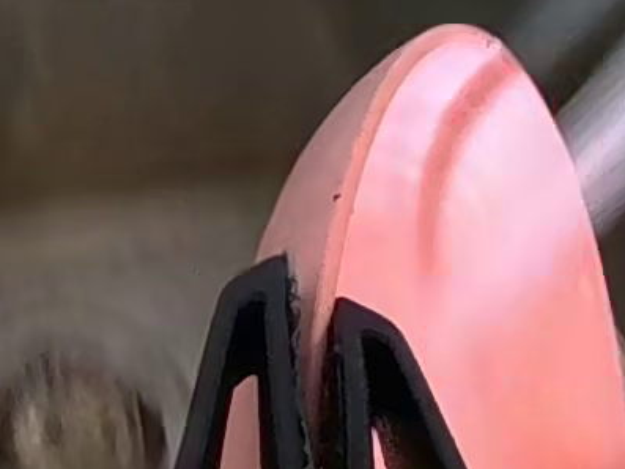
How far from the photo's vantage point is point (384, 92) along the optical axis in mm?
165

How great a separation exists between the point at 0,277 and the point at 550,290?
0.32 m

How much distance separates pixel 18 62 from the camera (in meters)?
0.37

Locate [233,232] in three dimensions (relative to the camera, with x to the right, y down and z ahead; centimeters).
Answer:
(-4.2, 0.0, 53.8)

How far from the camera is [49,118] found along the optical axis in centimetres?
40.2

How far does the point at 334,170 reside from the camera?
5.93 inches

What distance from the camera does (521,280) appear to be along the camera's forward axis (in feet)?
0.68

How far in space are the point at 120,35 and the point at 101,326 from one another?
0.516 feet

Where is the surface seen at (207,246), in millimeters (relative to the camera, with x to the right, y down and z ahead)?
(-55, 7, 530)

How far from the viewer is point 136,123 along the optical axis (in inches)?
16.92

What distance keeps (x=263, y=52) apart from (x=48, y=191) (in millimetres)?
111

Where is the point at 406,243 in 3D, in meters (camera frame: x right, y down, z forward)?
(0.016, 0.002, 0.180)

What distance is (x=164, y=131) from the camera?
0.45 meters

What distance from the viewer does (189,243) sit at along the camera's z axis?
1.715ft

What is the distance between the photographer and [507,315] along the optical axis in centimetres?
20.4
